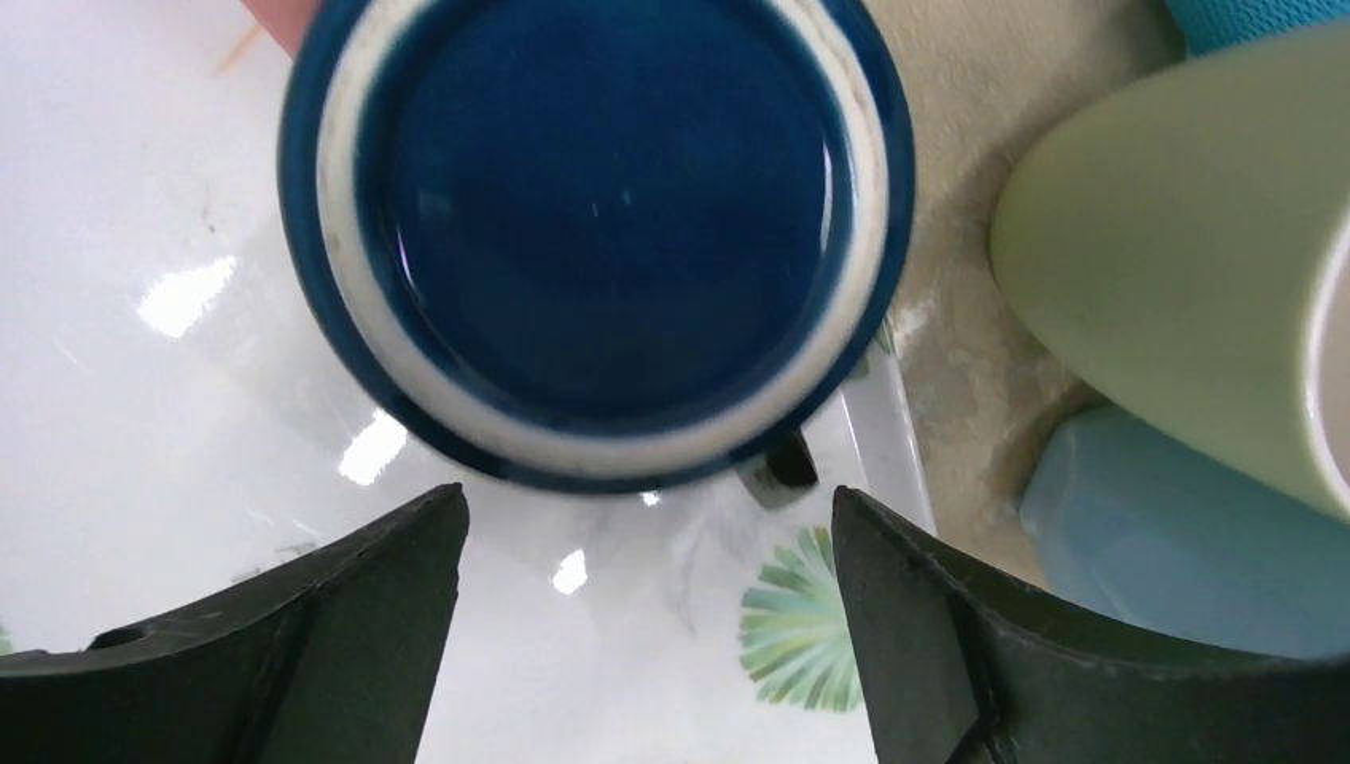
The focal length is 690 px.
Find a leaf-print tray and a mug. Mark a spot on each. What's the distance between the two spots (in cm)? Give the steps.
Leaf-print tray: pixel (648, 645), depth ≈ 20.6 cm
Mug: pixel (597, 182), depth ≈ 8.4 cm
Offset across the image ≈ 10.3 cm
Depth offset = 20.6 - 8.4 = 12.2 cm
Straight-line distance = sqrt(offset across the image^2 + depth offset^2) = sqrt(10.3^2 + 12.2^2) = 16.0 cm
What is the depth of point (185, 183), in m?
0.154
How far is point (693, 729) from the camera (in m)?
0.219
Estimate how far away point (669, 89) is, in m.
0.081
